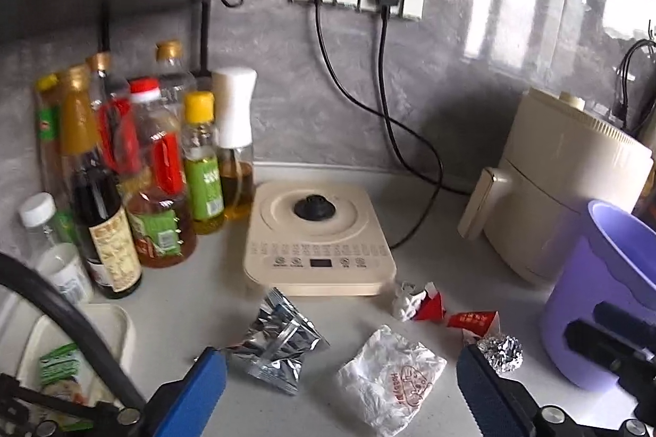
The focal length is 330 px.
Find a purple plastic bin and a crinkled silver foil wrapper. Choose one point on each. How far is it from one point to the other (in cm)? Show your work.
Purple plastic bin: at (604, 268), depth: about 22.9 cm
Crinkled silver foil wrapper: at (276, 342), depth: about 27.1 cm
Offset in the image plane: about 30.6 cm
Depth offset = 27.1 - 22.9 = 4.2 cm
Total distance = sqrt(offset in the image plane^2 + depth offset^2) = sqrt(30.6^2 + 4.2^2) = 30.9 cm
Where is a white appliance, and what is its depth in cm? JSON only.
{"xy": [565, 157], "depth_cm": 31.2}
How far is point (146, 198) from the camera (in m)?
0.303
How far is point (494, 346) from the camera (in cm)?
28.4
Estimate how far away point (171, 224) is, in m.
0.330
